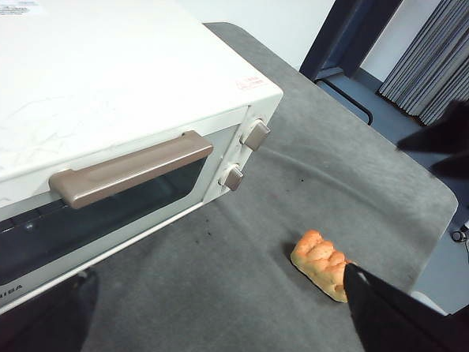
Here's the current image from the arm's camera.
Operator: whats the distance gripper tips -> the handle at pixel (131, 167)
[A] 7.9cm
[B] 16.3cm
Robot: B
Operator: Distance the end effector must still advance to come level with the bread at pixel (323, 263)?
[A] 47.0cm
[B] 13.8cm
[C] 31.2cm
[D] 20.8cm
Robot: C
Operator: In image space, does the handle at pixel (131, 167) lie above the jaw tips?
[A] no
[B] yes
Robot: B
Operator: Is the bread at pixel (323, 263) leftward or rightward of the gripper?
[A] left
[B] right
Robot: B
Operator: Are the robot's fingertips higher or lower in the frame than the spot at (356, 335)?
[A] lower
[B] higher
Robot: B
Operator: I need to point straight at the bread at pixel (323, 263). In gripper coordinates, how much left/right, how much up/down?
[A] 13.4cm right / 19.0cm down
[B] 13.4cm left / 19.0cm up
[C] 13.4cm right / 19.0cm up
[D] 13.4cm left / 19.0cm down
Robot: A
